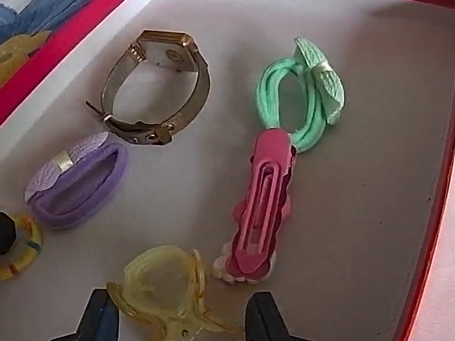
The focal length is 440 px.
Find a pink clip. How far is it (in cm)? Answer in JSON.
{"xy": [259, 211], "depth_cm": 14.9}
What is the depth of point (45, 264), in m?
0.175
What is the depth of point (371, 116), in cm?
16.7
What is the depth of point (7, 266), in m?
0.175
